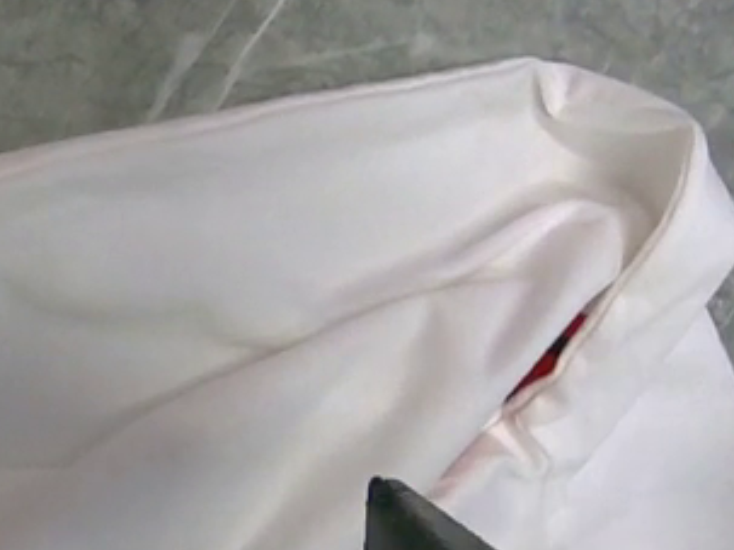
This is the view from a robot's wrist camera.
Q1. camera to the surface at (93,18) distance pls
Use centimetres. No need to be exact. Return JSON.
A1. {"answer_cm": 22}

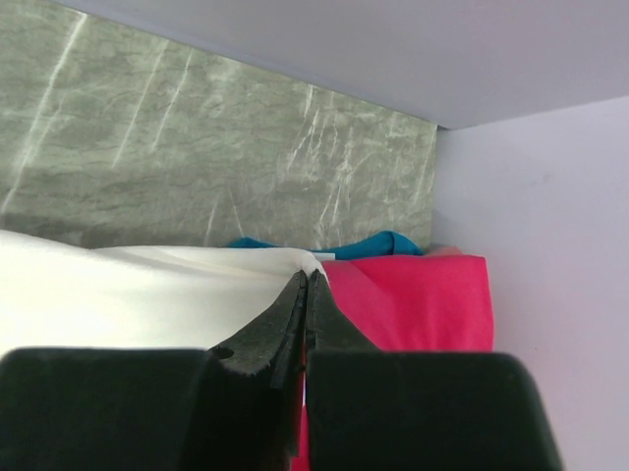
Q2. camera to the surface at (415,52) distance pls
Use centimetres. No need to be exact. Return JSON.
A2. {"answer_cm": 26}

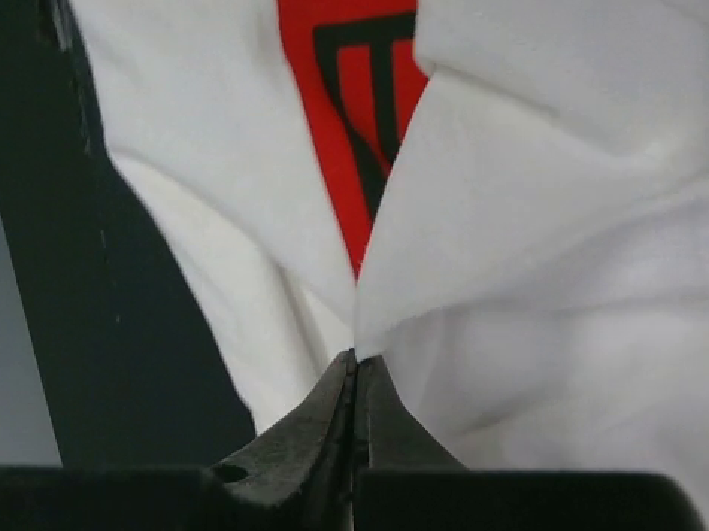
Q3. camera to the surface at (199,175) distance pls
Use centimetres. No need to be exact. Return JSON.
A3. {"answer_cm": 18}

